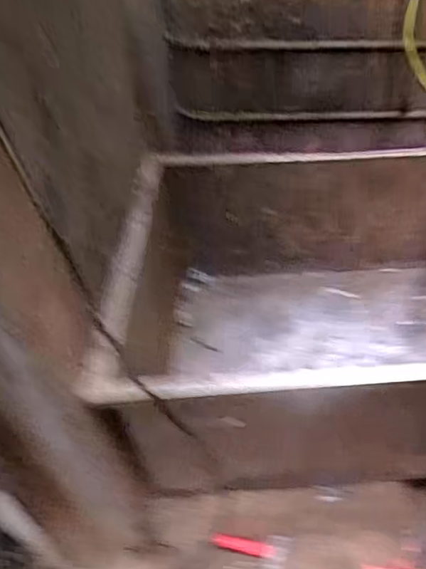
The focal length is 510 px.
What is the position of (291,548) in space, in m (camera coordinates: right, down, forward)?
(0.178, 0.628, 1.103)

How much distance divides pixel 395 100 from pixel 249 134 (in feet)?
1.635

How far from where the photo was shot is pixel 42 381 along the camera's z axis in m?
0.908

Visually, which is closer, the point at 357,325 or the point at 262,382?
the point at 262,382

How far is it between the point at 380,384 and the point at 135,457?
542 millimetres

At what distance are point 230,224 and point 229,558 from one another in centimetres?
108.4

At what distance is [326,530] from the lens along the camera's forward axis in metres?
1.103

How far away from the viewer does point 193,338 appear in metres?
1.638

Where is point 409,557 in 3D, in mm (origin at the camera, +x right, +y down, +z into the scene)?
(458, 634, 1026)

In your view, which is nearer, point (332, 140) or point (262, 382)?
point (262, 382)

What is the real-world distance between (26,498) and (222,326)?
861 millimetres

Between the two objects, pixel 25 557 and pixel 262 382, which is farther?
pixel 25 557

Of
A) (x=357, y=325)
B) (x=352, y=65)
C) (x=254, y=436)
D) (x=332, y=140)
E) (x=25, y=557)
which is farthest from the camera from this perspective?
(x=332, y=140)

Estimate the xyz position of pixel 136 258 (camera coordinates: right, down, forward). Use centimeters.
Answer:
(-18.4, -4.4, 148.0)

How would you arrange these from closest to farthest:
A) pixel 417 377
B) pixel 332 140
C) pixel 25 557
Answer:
pixel 417 377, pixel 25 557, pixel 332 140

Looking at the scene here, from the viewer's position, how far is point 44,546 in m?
1.110

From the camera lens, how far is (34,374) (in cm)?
89.7

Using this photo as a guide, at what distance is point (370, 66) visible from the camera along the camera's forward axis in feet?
5.792

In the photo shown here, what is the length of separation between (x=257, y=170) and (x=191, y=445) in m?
0.979

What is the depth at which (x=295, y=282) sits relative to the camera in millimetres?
1910

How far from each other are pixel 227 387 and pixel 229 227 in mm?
965

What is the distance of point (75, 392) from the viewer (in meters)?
0.964

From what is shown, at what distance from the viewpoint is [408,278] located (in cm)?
178.0
